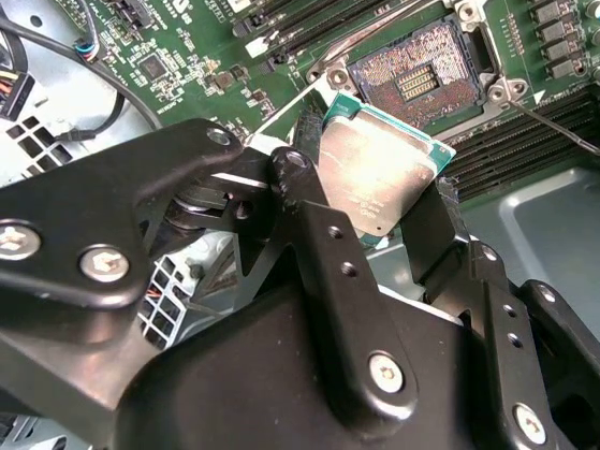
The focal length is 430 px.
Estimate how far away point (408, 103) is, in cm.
23.0
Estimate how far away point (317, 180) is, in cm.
11.3
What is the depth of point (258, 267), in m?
0.108
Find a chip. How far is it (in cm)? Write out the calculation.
Location: (376, 176)
Opposite edges: (319, 144), (419, 197)
Size in the image = √((419 - 319)² + (197 - 144)²) = 113 px
Real size ≈ 4.0 cm
Distance from the camera = focal length · real size / size in the image = 430 · 4.0 / 113 = 15.2 cm
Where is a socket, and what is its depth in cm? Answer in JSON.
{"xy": [420, 85], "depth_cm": 22.5}
